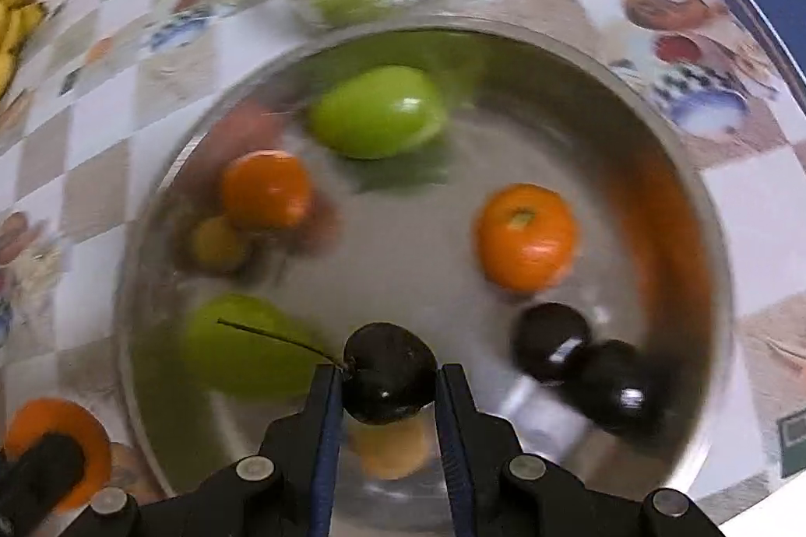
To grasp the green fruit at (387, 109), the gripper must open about 36 mm.
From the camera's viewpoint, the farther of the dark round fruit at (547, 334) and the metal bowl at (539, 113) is the metal bowl.
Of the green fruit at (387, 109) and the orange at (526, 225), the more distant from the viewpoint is the green fruit.
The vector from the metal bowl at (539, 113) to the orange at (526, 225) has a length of 61 mm.
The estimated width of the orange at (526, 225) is 35 mm.
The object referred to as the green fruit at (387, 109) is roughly 54 mm long.
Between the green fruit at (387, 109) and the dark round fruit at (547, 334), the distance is 102 mm.
